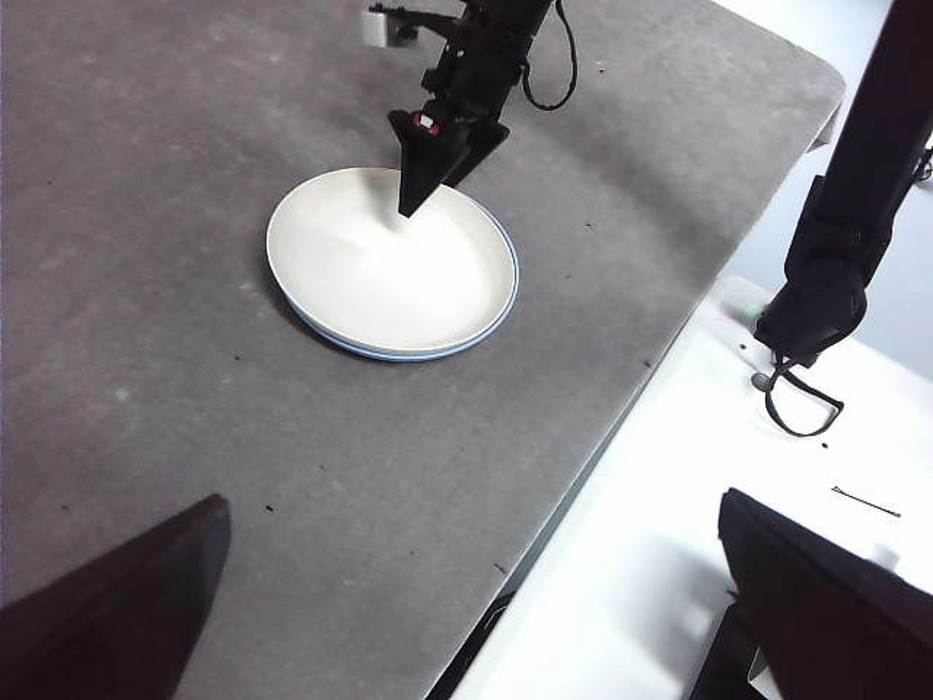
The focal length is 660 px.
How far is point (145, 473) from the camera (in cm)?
44.0
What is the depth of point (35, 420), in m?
0.447
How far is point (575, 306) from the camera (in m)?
0.587
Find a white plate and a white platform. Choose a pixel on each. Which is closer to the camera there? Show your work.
White plate: pixel (397, 288), depth ≈ 55.3 cm
White platform: pixel (614, 616), depth ≈ 44.2 cm
Comparison: 44.2 < 55.3
Answer: white platform
